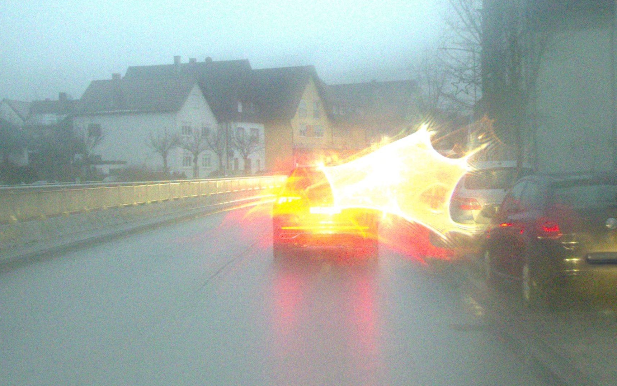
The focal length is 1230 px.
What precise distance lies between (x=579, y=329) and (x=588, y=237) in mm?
1199

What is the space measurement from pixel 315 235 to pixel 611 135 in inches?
792

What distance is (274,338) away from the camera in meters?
11.4

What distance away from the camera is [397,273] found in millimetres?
19752

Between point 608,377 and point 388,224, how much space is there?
11.0 metres

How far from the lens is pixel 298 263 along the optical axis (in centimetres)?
1995

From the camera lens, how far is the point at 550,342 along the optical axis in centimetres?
1077

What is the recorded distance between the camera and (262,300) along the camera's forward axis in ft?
46.0

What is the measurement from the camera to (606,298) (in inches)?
489

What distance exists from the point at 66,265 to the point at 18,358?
9607 mm

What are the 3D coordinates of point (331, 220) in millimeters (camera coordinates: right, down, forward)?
(372, 439, 20025)

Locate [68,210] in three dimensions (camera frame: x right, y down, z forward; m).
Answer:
(-5.02, 0.36, 25.74)

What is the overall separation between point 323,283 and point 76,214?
321 inches

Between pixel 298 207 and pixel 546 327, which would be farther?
pixel 298 207

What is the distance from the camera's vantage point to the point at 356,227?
20.0 meters

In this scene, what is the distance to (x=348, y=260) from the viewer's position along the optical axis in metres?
19.9

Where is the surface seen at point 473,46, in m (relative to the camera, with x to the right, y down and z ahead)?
(2.44, -2.16, 18.16)

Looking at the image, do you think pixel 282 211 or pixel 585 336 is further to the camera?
pixel 282 211

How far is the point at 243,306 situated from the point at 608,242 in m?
4.27

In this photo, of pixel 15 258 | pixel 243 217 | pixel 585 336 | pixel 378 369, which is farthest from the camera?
pixel 243 217

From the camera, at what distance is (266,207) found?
20.0 metres

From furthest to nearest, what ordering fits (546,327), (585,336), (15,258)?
(15,258) → (546,327) → (585,336)
